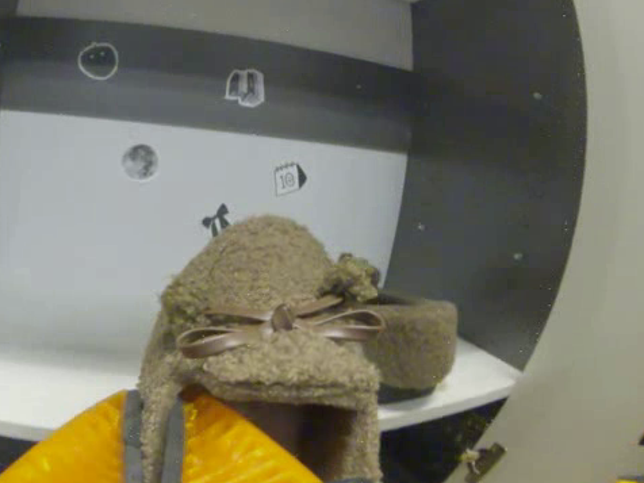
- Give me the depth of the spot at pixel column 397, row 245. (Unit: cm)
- 59.4 cm
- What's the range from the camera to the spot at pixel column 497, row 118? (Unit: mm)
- 434 mm
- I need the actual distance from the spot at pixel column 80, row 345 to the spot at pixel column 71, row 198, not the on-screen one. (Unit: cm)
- 20.1 cm
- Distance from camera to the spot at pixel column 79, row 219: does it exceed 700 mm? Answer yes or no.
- no
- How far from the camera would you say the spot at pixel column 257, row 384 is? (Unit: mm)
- 121 mm
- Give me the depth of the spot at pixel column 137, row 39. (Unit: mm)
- 384 mm
